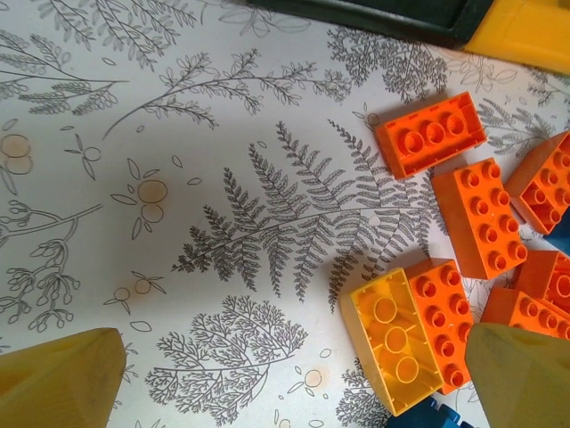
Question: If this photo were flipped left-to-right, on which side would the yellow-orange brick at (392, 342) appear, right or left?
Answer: Left.

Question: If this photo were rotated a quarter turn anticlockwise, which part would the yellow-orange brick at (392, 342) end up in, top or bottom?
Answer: Top.

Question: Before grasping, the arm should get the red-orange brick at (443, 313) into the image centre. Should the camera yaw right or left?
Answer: Right.

